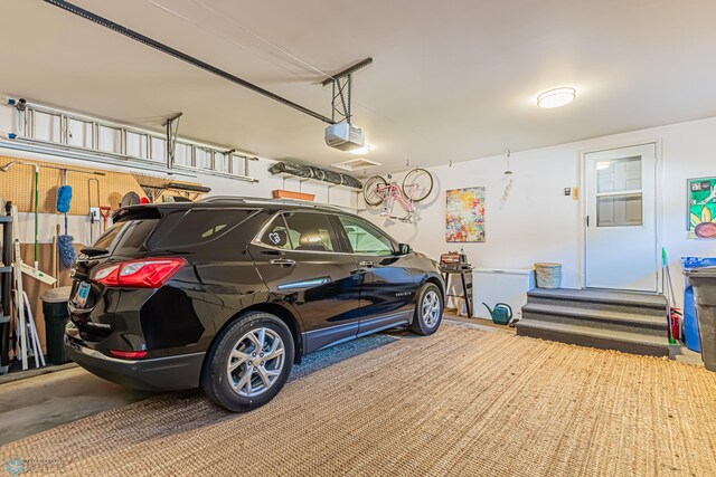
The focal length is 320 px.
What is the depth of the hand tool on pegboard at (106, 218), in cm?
391.4
